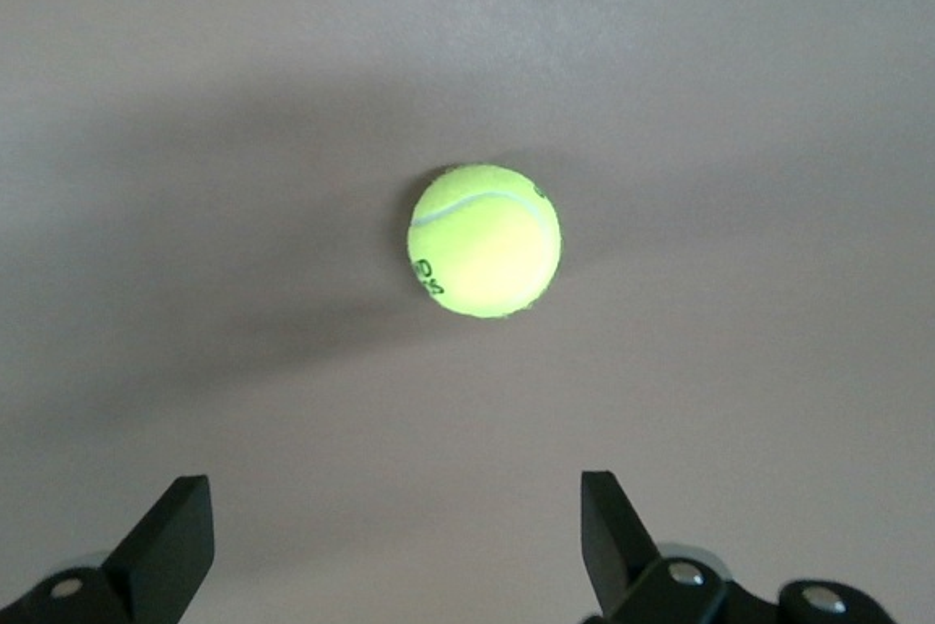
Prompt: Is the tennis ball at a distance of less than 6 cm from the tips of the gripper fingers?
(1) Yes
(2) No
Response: 2

